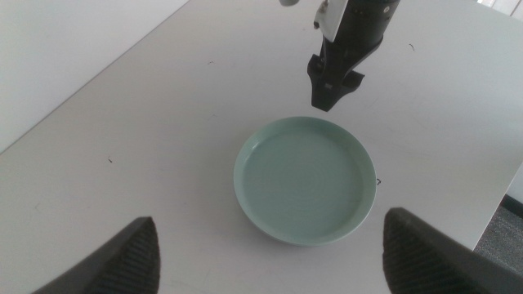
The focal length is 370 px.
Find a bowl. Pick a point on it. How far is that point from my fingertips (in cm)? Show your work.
Where the fingertips would meet: pixel (273, 243), depth ≈ 11.9 cm
Bowl: pixel (306, 180), depth ≈ 51.2 cm
Forward = object depth - fingertip depth = 51.2 - 11.9 = 39.3 cm
Right of the fingertips ≈ 5.9 cm
Down from the fingertips ≈ 1.5 cm
Distance = √(forward² + right² + down²) = √(39.3² + 5.9² + 1.5²) = 39.8 cm
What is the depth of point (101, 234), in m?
0.501
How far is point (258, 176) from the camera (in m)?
0.518
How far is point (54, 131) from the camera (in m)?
0.591
